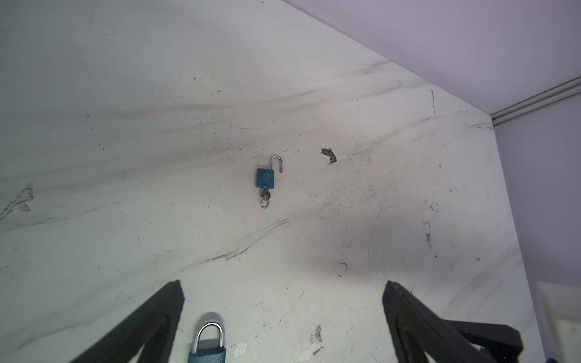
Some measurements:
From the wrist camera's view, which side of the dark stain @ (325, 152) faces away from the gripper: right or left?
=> right
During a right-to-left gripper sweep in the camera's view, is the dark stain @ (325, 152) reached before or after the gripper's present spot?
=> before
